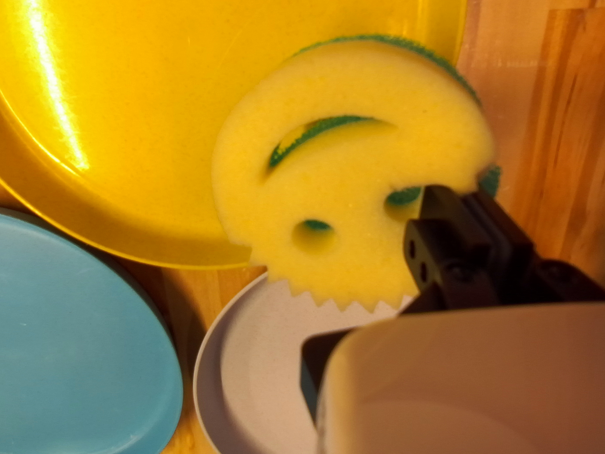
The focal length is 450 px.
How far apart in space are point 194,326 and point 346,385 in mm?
248

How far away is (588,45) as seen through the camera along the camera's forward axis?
0.229 metres

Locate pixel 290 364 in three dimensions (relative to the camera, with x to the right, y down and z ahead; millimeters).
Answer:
(-9, 96, 315)

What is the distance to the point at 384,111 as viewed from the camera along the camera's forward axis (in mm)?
140

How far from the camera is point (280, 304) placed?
11.46 inches

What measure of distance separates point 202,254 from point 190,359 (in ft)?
0.328

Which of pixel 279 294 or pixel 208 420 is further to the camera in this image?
pixel 208 420

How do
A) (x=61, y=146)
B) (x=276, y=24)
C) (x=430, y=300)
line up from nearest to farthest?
(x=430, y=300) < (x=276, y=24) < (x=61, y=146)

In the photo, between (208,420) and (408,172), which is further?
(208,420)

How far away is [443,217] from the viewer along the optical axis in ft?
0.459

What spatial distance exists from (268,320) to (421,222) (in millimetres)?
176

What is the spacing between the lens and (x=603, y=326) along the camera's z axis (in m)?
0.079

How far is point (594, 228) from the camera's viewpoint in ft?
0.912

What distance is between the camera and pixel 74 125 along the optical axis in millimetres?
233

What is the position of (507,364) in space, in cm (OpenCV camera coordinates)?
(3.2, 2.1, 7.2)

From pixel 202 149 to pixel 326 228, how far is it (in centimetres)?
10.2

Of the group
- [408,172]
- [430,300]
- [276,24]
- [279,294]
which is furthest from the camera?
[279,294]

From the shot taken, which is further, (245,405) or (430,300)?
(245,405)

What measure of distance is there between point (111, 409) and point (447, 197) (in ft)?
0.998

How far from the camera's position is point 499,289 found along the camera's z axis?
0.399 feet

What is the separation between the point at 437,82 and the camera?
136 mm

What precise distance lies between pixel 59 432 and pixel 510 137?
0.379 metres

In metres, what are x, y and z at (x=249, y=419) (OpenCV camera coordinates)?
(-0.041, 0.146, 0.338)
